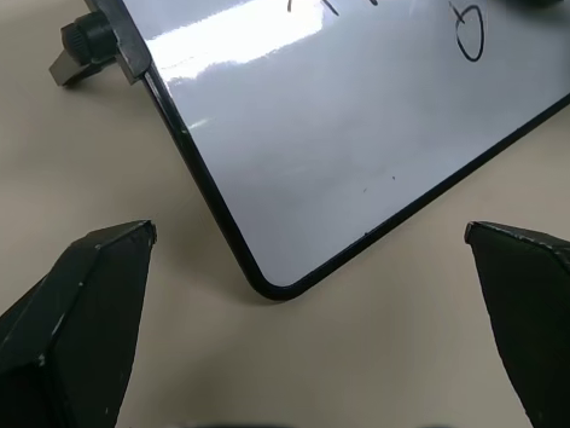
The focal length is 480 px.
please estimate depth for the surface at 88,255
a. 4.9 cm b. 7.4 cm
b
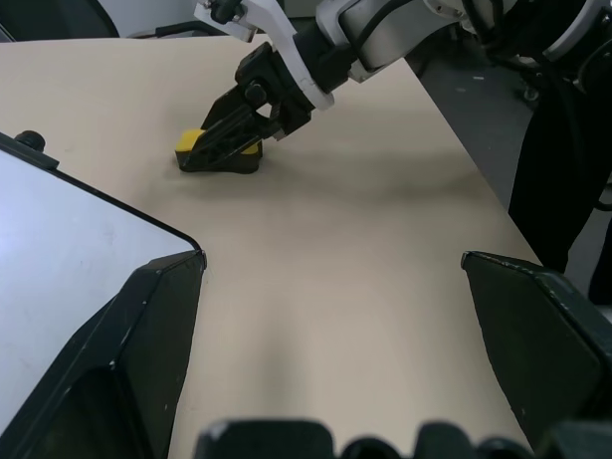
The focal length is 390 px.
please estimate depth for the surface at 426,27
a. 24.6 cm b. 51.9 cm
a
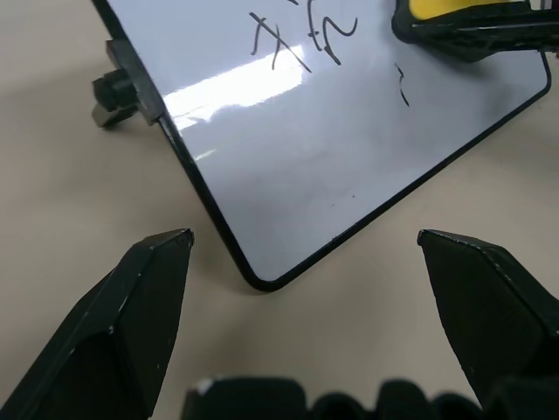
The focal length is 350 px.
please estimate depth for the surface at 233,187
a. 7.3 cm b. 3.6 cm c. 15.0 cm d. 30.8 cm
c
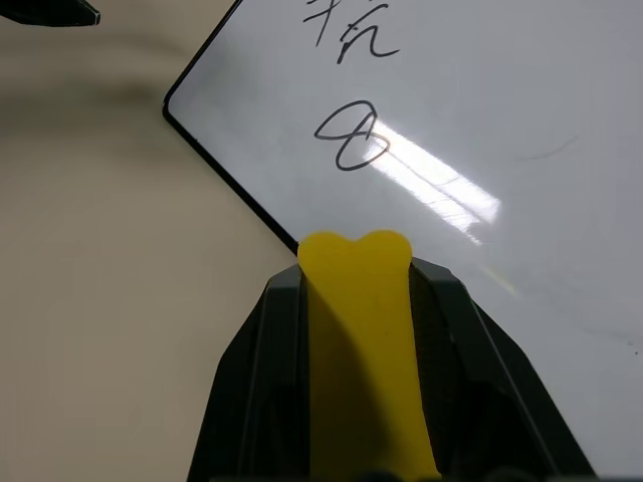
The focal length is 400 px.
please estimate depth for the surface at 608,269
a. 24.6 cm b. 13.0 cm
b
